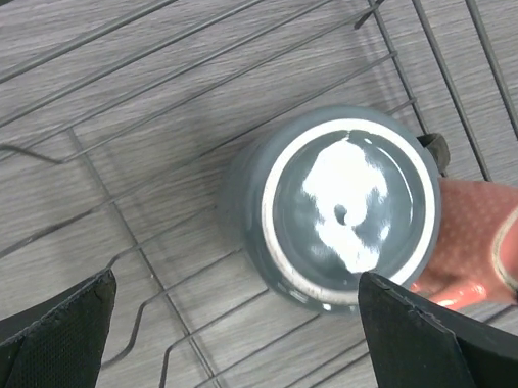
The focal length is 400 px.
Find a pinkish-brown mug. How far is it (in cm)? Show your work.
Pixel: (507, 237)
Edges: (488, 300), (514, 188)
Size in the image = sqrt((514 - 488)**2 + (300 - 188)**2) = 115 px
Real size ~ 5.1 cm
Distance = focal length * real size / size in the image = 400 * 5.1 / 115 = 17.7 cm
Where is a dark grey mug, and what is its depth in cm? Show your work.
Pixel: (329, 199)
Edges: (259, 271), (419, 142)
Size in the image = sqrt((419 - 259)**2 + (271 - 142)**2) = 206 px
Real size ~ 8.0 cm
Distance = focal length * real size / size in the image = 400 * 8.0 / 206 = 15.5 cm
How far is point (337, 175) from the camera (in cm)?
15.2
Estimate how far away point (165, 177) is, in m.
0.248
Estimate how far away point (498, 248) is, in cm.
16.4
